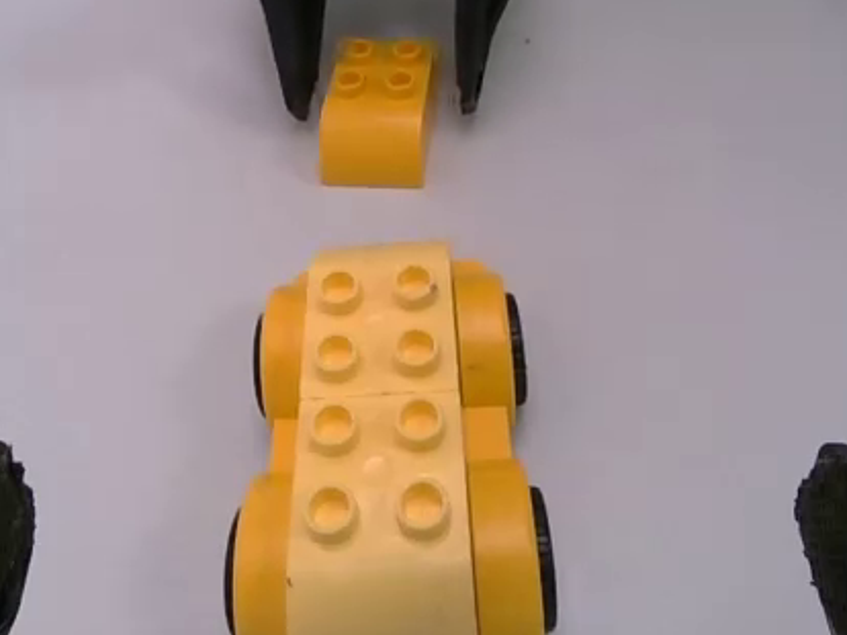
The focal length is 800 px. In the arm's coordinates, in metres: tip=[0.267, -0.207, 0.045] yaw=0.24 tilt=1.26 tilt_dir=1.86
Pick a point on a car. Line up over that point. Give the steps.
Car: at (379, 463)
Where the gripper would land: (450, 623)
Gap right in the image ~ -0.011 m
Gap up in the image ~ 0.027 m
Image right, in the arm's axes = (cos(yaw), sin(yaw)) = (cos(0.24), sin(0.24)) = (0.971, 0.238)
Image up, in the arm's axes = (-sin(yaw), cos(yaw)) = (-0.238, 0.971)
Move = gap right * image right + gap up * image up = -0.011 * (0.971, 0.238) + 0.027 * (-0.238, 0.971) = (-0.017, 0.024) m
Target = tip + move = (0.267, -0.207) + (-0.017, 0.024) = (0.250, -0.183) m
Distance to move = sqrt((-0.017)**2 + 0.024**2) = 0.029 m
Lined up before the move (within 0.02 m)? 0.029 >= 0.02, so no
